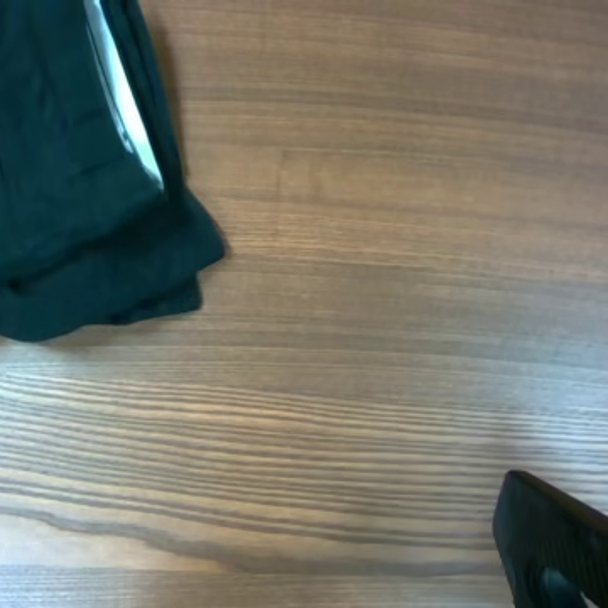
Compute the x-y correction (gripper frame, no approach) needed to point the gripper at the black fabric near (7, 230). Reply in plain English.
It's 16.6cm left and 5.5cm down in the gripper's frame.

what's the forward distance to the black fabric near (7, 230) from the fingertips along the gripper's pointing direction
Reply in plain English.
Close to 31.2cm.

